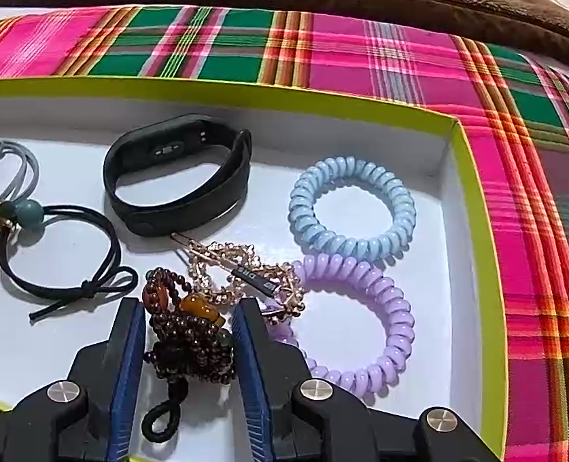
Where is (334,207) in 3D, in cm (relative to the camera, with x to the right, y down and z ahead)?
(2.1, -1.0, 17.5)

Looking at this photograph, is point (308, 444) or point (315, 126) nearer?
point (308, 444)

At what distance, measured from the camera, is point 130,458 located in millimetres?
84

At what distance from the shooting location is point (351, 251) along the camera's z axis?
0.509 ft

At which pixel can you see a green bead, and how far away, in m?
(26,213), 0.148 m

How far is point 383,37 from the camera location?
0.277 metres

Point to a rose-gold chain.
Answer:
(236, 266)

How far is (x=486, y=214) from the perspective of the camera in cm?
13.8

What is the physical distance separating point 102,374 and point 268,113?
0.447ft

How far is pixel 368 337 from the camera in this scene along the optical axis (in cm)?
14.3

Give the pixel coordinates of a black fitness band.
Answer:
[179, 174]

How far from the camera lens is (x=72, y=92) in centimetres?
18.5

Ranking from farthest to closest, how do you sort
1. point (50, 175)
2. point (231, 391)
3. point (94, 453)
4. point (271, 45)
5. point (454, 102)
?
point (271, 45) > point (454, 102) > point (50, 175) > point (231, 391) > point (94, 453)

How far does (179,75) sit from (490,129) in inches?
7.49

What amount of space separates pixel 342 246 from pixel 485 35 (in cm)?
36.4

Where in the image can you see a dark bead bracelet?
(188, 342)

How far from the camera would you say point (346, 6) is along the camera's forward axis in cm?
39.0

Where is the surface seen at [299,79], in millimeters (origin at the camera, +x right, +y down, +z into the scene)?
(12, -90, 239)

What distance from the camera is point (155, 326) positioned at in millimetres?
115

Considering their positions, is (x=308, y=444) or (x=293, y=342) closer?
(x=308, y=444)

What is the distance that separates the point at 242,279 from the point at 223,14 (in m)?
0.239
